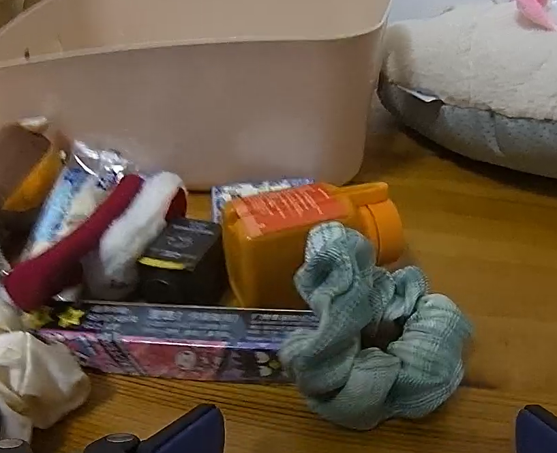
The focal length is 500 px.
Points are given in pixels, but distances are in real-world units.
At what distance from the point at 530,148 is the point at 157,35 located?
0.347 meters

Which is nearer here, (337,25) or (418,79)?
(418,79)

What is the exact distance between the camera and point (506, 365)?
0.203 metres

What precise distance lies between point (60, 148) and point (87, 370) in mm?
166

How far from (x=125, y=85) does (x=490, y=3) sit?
0.270 m

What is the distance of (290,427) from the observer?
0.185 metres

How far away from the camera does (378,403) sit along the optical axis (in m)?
0.171

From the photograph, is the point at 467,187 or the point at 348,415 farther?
the point at 467,187

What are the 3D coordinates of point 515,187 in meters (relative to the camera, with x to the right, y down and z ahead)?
(0.173, -0.032, 0.347)

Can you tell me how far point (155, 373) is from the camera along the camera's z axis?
0.677 feet

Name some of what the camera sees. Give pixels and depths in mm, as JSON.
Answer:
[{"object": "cream cushion plush", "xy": [543, 88], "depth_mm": 280}, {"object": "green scrunchie", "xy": [380, 354], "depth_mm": 176}, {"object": "orange container", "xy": [298, 235], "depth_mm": 212}]

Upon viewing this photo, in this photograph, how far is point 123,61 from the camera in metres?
0.276

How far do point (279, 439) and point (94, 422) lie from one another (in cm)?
7.8

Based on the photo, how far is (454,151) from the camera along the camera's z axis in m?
0.370

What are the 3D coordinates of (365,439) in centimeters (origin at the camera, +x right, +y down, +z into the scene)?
(3.1, 8.0, 17.8)

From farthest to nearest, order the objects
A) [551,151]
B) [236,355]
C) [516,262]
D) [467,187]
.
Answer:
1. [467,187]
2. [551,151]
3. [516,262]
4. [236,355]

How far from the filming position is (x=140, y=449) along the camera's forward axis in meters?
0.095

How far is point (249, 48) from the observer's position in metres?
0.266
